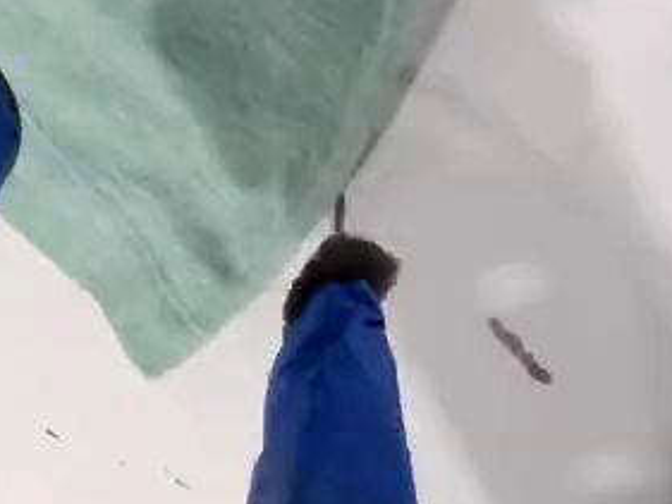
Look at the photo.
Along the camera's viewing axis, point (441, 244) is 191 millimetres out.
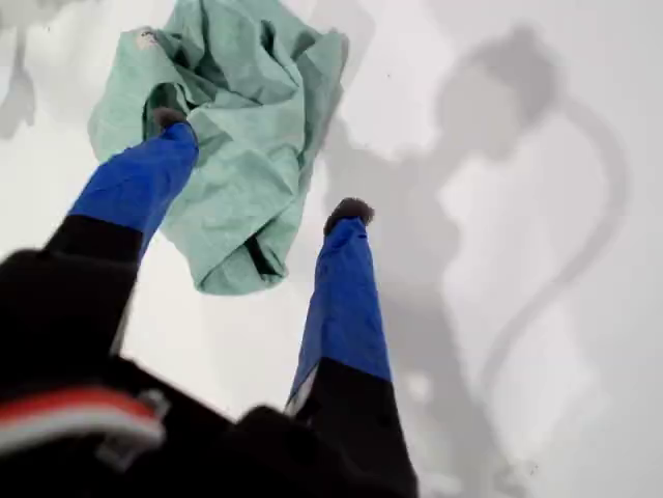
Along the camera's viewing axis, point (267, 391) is 324 millimetres out.
